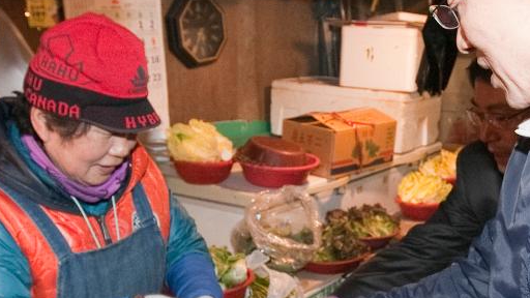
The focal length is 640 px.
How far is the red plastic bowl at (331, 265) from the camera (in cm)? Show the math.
Edges: (305, 266), (366, 260)
True size ≈ 34.0 cm
Size in the image = √((366 − 305)² + (266 − 260)²) = 61 px
Depth = focal length × true size ÷ size in the image = 640 × 34.0 ÷ 61 = 356.7 cm
